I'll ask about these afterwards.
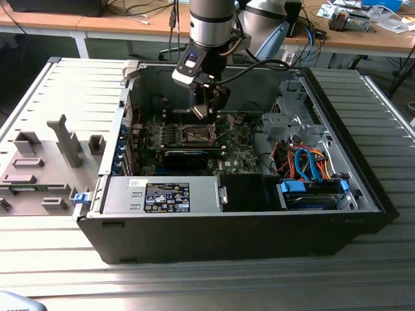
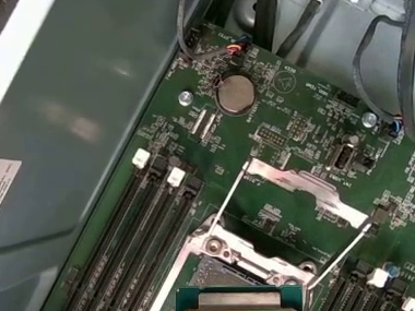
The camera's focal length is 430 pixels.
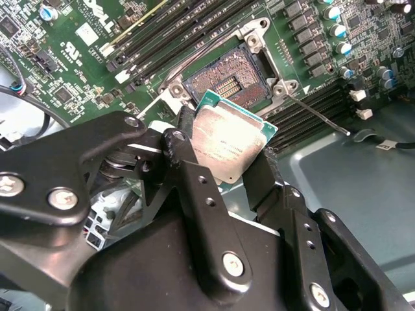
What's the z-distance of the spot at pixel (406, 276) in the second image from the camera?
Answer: 0.229 m
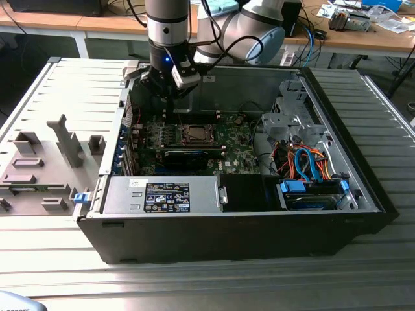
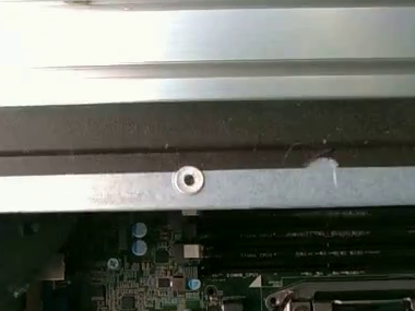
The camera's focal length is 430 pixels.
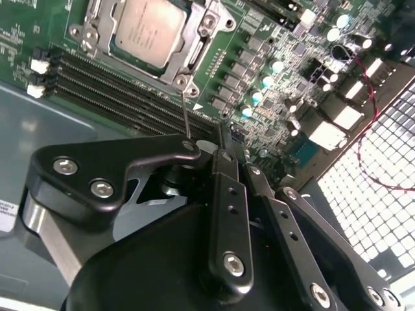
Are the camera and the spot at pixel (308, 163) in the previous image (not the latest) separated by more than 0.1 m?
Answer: Nope
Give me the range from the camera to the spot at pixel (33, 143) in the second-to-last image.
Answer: 0.076 m
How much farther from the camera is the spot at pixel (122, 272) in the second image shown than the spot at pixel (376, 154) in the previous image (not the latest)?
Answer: 0.160 m
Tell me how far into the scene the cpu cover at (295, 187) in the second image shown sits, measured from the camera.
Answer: 0.234 m
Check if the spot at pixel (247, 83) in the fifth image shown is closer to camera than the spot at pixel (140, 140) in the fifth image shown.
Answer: Nope
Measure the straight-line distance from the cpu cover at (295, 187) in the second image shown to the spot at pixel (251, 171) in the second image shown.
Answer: 0.025 m
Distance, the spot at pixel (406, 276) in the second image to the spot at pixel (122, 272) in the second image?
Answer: 0.155 m
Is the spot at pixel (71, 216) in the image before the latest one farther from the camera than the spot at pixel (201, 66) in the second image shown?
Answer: Nope
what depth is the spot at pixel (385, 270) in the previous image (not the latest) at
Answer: 0.216 m
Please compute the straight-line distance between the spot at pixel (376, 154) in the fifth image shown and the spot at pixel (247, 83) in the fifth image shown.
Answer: 0.183 m
